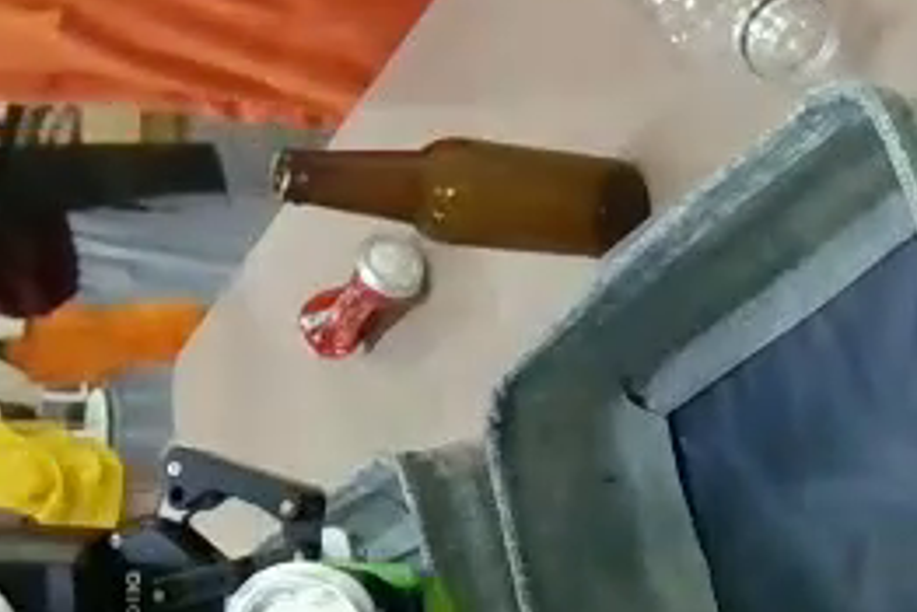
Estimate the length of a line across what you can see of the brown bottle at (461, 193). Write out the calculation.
Physical span ≈ 4.9 cm
Edge pixels: (456, 244), (467, 143)
Apparent span = √((467 − 456)² + (244 − 143)²) = 102 px
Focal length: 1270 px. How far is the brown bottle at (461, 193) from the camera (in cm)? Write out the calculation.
Depth = focal length × physical span / apparent span = 1270 × 4.9 / 102 = 61.0 cm
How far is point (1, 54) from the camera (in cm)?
81.5
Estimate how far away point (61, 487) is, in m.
2.447
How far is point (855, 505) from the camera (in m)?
0.528
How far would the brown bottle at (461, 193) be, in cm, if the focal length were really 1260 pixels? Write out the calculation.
Depth = focal length × physical span / apparent span = 1260 × 4.9 / 102 = 60.5 cm
